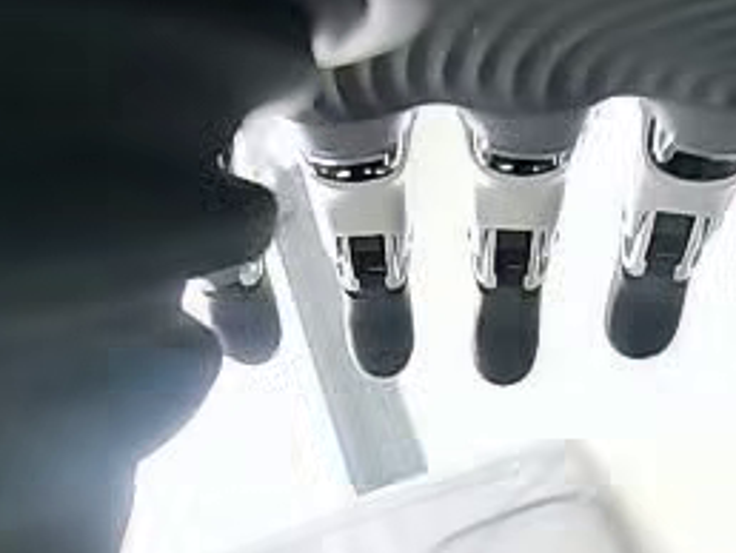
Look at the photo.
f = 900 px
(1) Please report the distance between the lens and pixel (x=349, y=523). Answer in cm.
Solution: About 79.5 cm
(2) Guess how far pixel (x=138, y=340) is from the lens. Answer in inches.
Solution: About 2.5 in
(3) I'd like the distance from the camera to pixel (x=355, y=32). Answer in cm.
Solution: About 7.5 cm
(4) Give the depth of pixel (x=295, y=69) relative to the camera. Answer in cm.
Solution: About 6.9 cm
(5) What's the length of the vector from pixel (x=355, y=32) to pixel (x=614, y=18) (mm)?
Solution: About 25 mm
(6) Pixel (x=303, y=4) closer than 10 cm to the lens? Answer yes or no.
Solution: Yes
